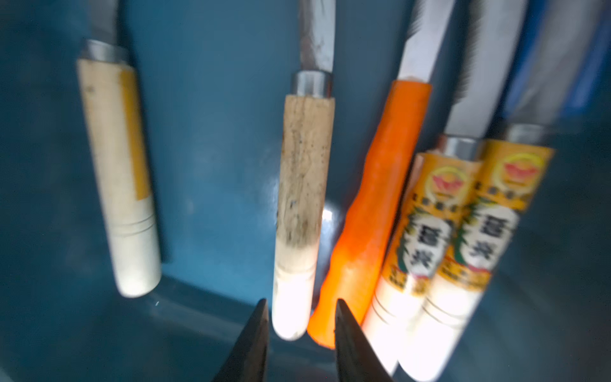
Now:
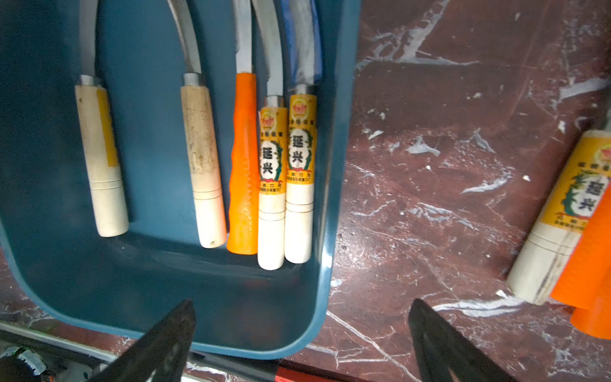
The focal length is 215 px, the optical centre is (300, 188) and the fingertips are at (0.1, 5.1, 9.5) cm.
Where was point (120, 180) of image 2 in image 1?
[153, 215]
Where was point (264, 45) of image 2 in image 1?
[473, 30]
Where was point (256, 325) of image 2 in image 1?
out of view
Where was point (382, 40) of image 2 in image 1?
out of view
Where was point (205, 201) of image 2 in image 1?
[297, 283]
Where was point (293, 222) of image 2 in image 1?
[431, 334]
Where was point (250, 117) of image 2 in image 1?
[403, 163]
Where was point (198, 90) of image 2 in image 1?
[325, 108]
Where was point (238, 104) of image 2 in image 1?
[385, 137]
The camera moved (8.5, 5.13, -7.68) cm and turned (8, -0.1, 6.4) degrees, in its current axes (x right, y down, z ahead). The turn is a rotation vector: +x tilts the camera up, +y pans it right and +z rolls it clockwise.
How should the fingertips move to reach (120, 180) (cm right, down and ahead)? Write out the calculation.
Same point in image 1: (153, 215)
Lens distortion: small
With the camera's turn undone = (153, 215) rotated by (-8, 0.1, -6.4) degrees = (154, 263)
Shift in y = 263 - 180 = 83 px
Pixels from centre = 263 - 188 = 75 px
Depth = (focal length * move down - pixels from centre * move ahead) / shift = (215 * 5.13 - 75 * (-7.68)) / 83 = (1102.95 - (-576)) / 83 = 1678.95 / 83 = 20.2 cm
Right of the camera ~ -17.0 cm
Down from the camera ~ -0.6 cm
From the fingertips = (right, down, depth) - fingertips = (-17.0, -0.6, 20.2) - (0.1, 5.1, 9.5) = (-17.1, -5.7, 10.7) cm
Between the fingers? no
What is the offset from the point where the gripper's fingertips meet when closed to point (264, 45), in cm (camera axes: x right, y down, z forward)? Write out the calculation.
Same point in image 1: (473, 30)
Lens distortion: small
With the camera's turn undone = (473, 30) rotated by (-8, 0.1, -6.4) degrees = (443, 56)
Shift in x = 443 - 264 = 179 px
Pixels from centre = 443 - 300 = 143 px
Depth = (focal length * move right - pixels from centre * move ahead) / shift = (215 * 8.5 - 143 * (-7.68)) / 179 = (1827.5 - (-1098.24)) / 179 = 2925.74 / 179 = 16.3 cm
Right of the camera ~ -2.8 cm
Down from the camera ~ -10.1 cm
From the fingertips = (right, down, depth) - fingertips = (-2.8, -10.1, 16.3) - (0.1, 5.1, 9.5) = (-2.9, -15.2, 6.8) cm
Between the fingers? no
